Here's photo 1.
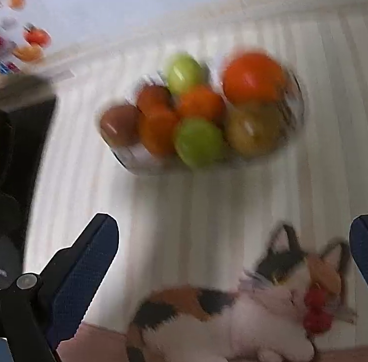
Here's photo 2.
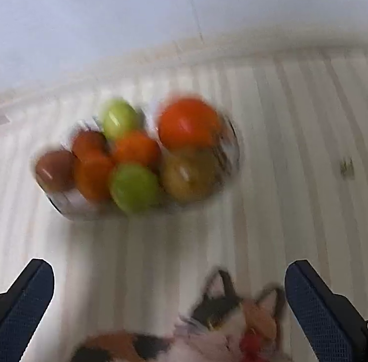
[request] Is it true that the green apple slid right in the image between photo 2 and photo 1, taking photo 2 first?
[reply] Yes.
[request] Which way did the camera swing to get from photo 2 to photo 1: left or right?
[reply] Left.
